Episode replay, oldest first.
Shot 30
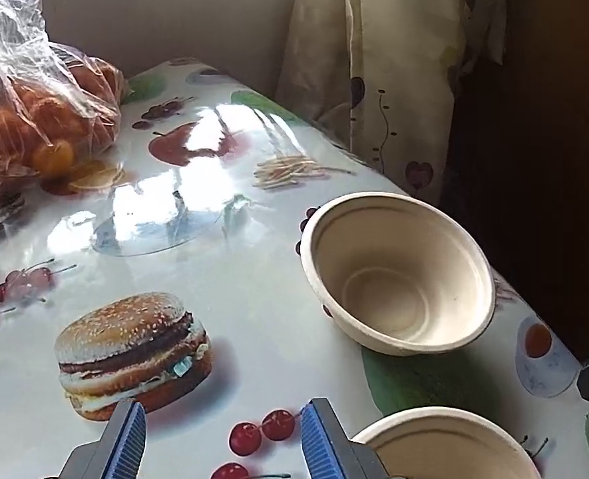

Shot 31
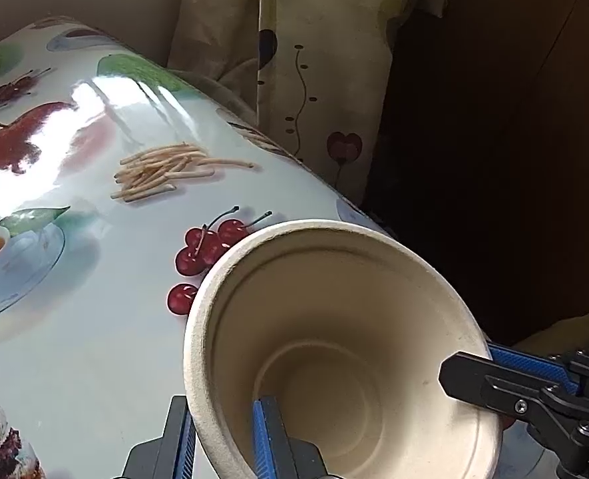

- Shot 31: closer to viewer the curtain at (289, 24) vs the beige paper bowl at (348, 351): The beige paper bowl
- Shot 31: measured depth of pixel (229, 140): 289 mm
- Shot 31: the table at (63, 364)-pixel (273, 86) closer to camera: The table at (63, 364)
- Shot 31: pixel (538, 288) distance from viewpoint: 791 mm
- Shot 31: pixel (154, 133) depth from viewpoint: 276 mm
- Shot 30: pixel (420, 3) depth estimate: 456 mm
